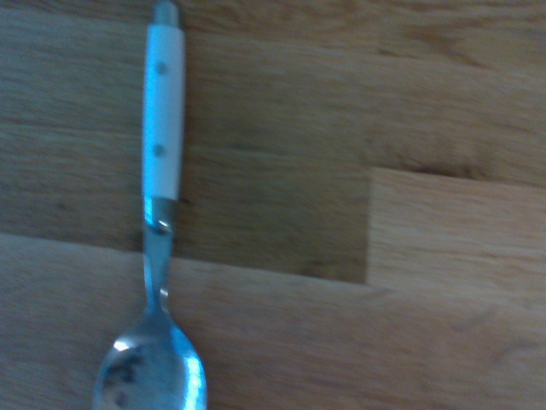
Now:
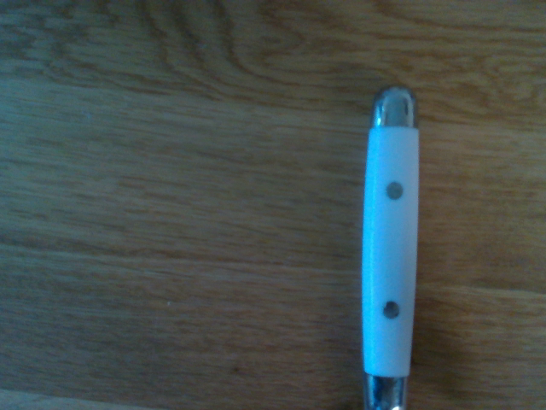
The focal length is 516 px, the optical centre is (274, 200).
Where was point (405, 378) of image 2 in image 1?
[172, 201]
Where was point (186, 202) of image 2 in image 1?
[28, 85]
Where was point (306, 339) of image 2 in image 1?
[111, 183]
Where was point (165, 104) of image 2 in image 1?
[16, 15]
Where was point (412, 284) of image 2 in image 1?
[175, 137]
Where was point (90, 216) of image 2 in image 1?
out of view
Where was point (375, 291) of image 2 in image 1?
[150, 143]
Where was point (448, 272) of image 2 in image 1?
[212, 137]
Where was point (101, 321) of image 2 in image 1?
out of view
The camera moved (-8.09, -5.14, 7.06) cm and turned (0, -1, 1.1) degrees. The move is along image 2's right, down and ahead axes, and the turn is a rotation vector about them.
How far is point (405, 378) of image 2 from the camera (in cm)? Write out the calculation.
Match in image 1: (172, 201)
Lens distortion: small
Without the rotation = (172, 201) rotated by (0, 1, -1.1) degrees = (181, 203)
Disparity in x = 181 − 405 = -224 px
Pixels from centre = 181 − 274 = -93 px
Depth = (focal length × move right − pixels from centre × move ahead) / disparity = (516 × (-8.09) − (-93) × 7.06) / (-224) = (-4174.44 − (-656.58)) / (-224) = -3517.86 / (-224) = 15.7 cm
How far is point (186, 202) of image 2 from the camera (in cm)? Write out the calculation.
Match in image 1: (28, 85)
Lens distortion: small
Without the rotation = (28, 85) rotated by (0, 1, -1.1) degrees = (37, 91)
Disparity in x = 37 − 186 = -149 px
Pixels from centre = 37 − 274 = -237 px
Depth = (focal length × move right − pixels from centre × move ahead) / disparity = (516 × (-8.09) − (-237) × 7.06) / (-149) = (-4174.44 − (-1673.22)) / (-149) = -2501.22 / (-149) = 16.8 cm
